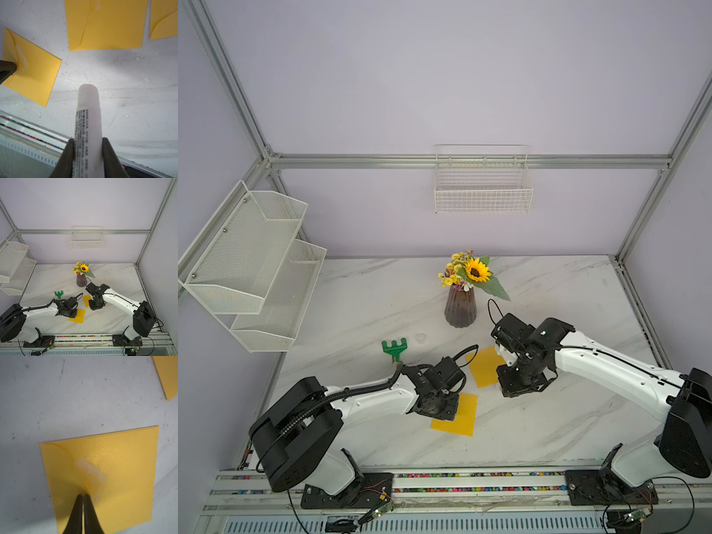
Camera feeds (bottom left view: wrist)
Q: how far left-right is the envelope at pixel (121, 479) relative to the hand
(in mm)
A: For the envelope at pixel (121, 479): 35 millimetres right.
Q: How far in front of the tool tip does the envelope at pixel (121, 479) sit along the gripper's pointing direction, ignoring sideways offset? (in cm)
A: 0.8 centimetres from the fingertips.
